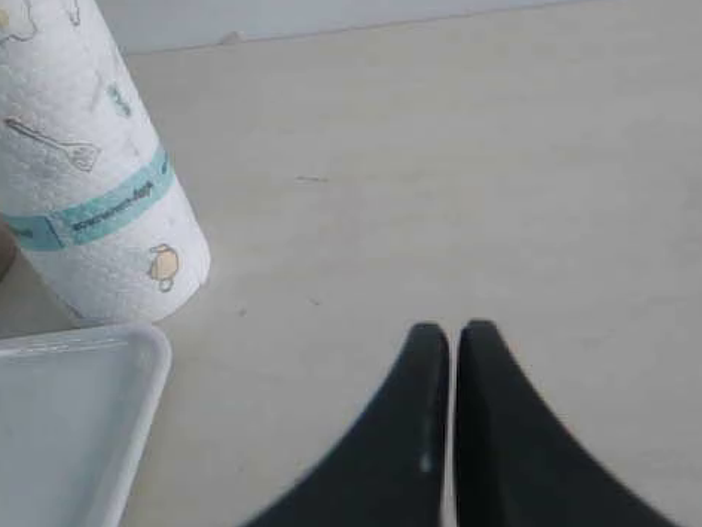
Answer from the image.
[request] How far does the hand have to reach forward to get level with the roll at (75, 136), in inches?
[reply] Something like 8.5 inches.
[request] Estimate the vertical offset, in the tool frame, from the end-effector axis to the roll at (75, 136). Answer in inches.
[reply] Go 1.0 inches down.
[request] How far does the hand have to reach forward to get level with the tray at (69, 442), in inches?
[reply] Something like 7.0 inches.
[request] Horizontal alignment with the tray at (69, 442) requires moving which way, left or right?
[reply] From what I can see, left.
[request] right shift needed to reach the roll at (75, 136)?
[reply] no
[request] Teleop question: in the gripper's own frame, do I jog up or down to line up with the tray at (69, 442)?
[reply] Move the gripper down.
